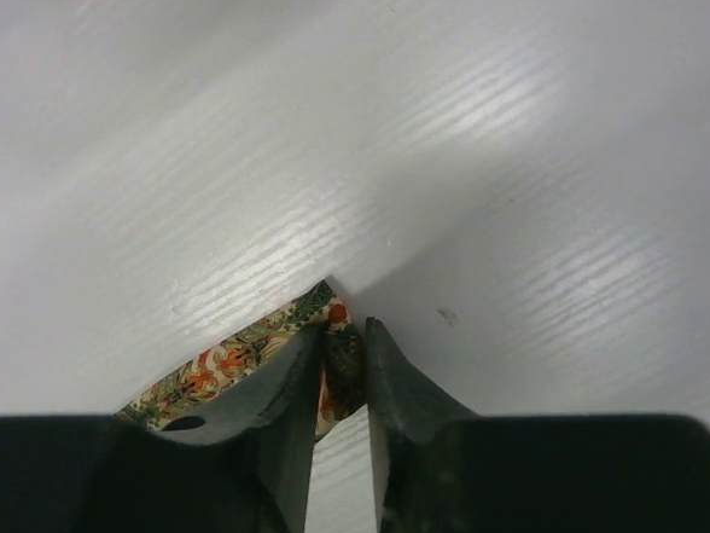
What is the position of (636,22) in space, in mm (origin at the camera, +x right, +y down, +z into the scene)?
(73, -63, 121)

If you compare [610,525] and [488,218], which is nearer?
[610,525]

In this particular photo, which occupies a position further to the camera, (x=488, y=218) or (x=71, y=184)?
(x=71, y=184)

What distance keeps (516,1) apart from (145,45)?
4.35 inches

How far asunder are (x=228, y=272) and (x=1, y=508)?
128 millimetres

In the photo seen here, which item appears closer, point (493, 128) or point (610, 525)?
point (610, 525)

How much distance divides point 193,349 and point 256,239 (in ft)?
0.150

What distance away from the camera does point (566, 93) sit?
12.8 cm

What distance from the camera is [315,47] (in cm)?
13.8

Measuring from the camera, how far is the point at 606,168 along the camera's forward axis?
129 mm

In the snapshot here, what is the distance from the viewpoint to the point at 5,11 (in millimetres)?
156

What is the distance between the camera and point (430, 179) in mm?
139

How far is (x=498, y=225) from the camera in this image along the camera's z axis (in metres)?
0.137

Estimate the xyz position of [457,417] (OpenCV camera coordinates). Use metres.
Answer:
(0.016, 0.024, 0.075)

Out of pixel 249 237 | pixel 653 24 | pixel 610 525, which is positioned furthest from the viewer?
pixel 249 237

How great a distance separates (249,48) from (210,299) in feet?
0.261

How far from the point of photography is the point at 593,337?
0.137 m

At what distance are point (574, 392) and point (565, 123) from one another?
0.078 metres

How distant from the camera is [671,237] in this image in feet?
0.422

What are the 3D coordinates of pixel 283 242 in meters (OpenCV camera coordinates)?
(-0.023, -0.008, 0.151)

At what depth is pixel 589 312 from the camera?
0.447 ft

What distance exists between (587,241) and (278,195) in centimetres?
9.2

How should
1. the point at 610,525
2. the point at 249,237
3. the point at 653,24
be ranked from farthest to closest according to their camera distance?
the point at 249,237 → the point at 653,24 → the point at 610,525
